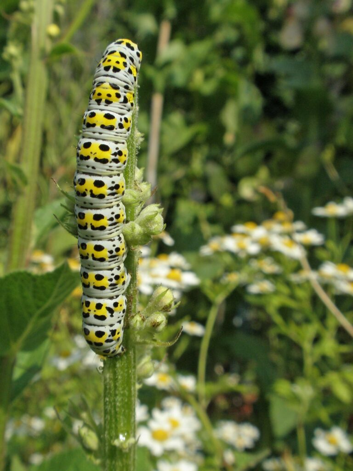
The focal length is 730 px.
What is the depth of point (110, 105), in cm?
11.2
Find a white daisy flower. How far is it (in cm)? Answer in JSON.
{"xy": [159, 438], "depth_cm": 19.1}
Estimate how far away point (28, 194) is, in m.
0.145
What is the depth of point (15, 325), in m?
0.135
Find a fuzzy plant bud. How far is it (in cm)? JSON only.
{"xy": [160, 301], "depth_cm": 11.4}
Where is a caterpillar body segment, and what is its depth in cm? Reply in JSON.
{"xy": [104, 197], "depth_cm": 11.1}
